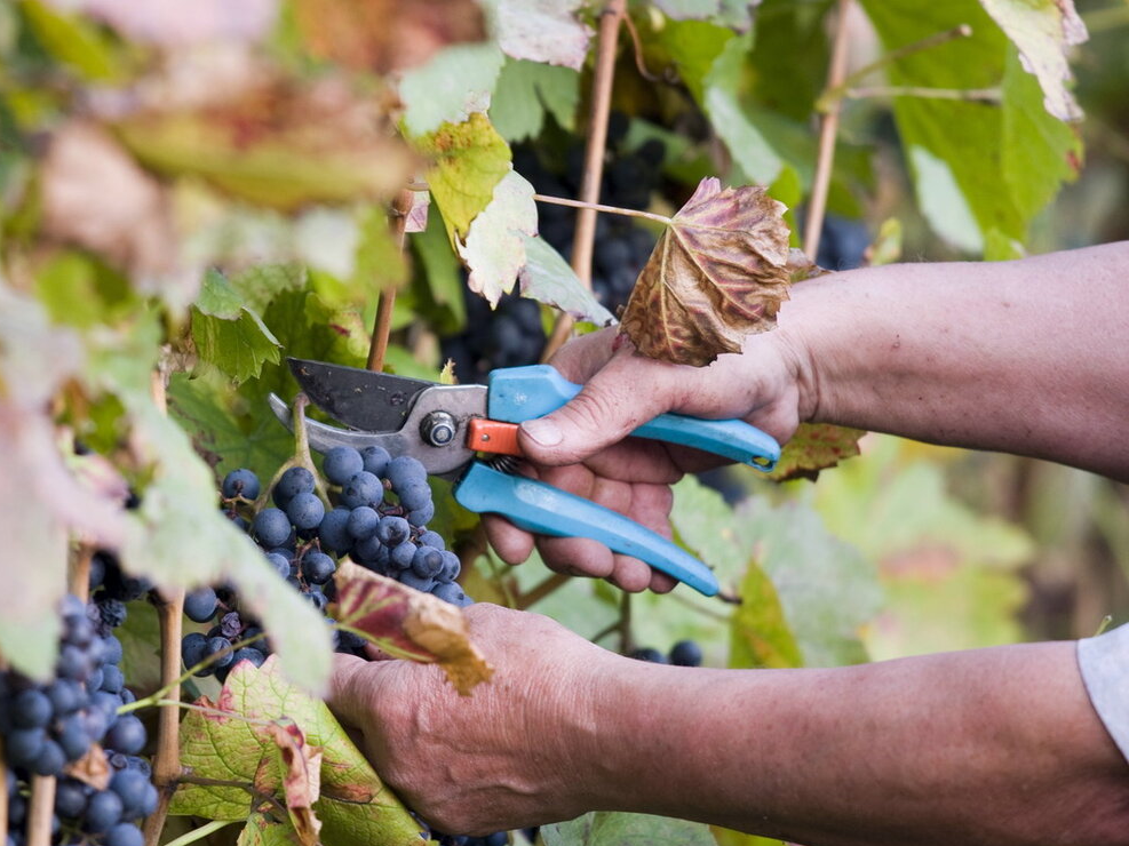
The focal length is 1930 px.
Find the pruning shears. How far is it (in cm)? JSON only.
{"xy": [491, 448], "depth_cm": 80.1}
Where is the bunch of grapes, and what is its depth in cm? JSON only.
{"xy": [320, 542], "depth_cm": 72.6}
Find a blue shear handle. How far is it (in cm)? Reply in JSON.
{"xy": [667, 425], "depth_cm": 83.8}
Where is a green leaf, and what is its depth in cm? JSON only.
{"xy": [341, 780], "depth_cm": 71.2}
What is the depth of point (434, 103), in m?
0.714
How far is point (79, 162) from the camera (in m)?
0.481
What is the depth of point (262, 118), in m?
0.484
